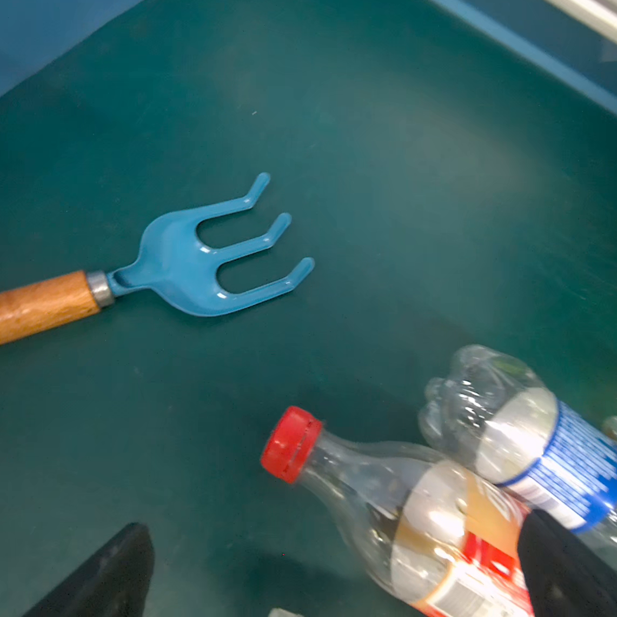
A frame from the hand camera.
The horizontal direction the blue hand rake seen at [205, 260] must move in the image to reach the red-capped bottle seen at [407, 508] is right.
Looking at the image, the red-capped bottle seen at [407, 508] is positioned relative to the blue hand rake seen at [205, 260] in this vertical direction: down.
